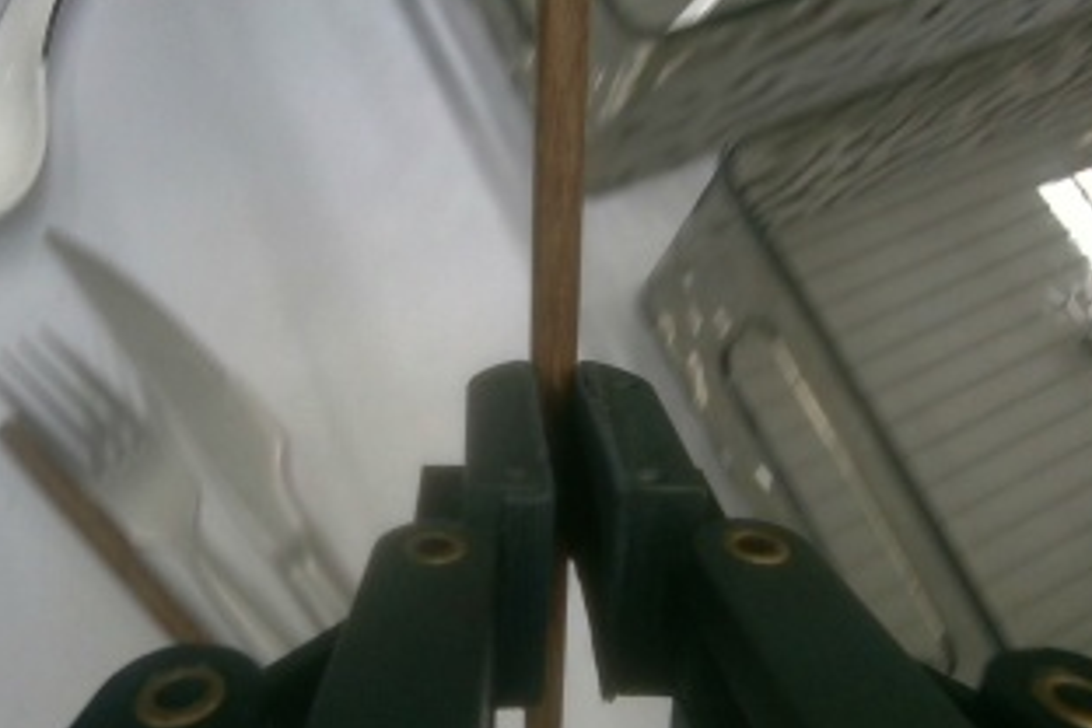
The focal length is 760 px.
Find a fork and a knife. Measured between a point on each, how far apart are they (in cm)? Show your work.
Fork: at (113, 446), depth: about 20.8 cm
Knife: at (225, 421), depth: about 21.3 cm
Gap across the image: about 3.0 cm
Depth gap = 21.3 - 20.8 = 0.5 cm
Straight-line distance = sqrt(gap across the image^2 + depth gap^2) = sqrt(3.0^2 + 0.5^2) = 3.0 cm
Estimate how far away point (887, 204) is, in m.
0.248
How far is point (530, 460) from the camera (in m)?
0.075
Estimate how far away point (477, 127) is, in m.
0.247
